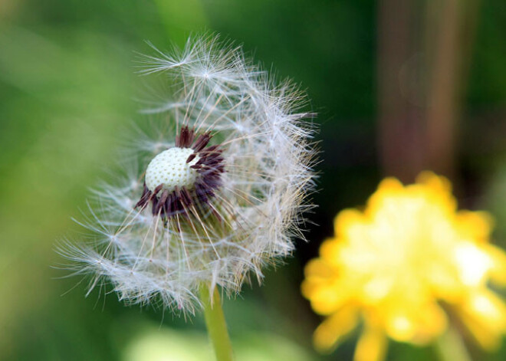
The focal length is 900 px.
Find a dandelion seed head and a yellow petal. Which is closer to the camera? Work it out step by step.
Dandelion seed head: pixel (201, 182), depth ≈ 11.8 cm
Yellow petal: pixel (334, 329), depth ≈ 18.4 cm
Depths: 11.8 < 18.4
Closer: dandelion seed head
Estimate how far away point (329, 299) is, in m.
0.180
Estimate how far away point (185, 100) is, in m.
0.148
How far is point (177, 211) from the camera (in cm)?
11.7
